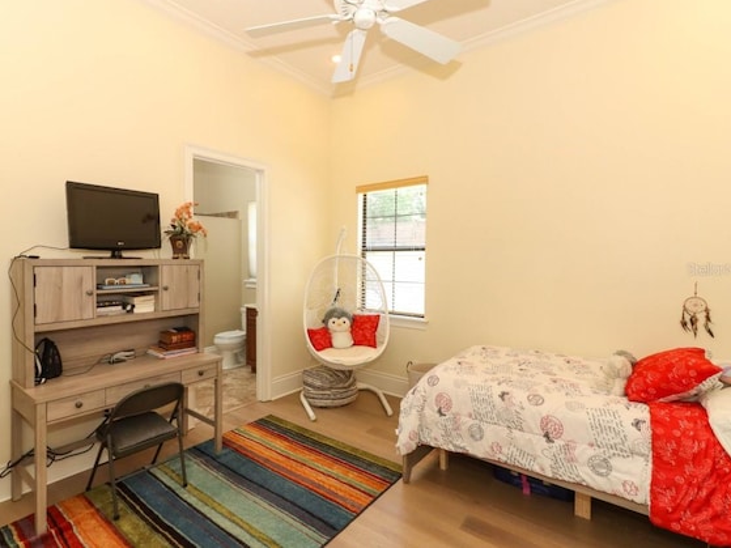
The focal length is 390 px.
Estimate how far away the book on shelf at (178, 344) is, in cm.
276.0
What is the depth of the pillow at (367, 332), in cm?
375.8
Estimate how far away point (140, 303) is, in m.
2.535
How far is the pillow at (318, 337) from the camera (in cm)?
364.3
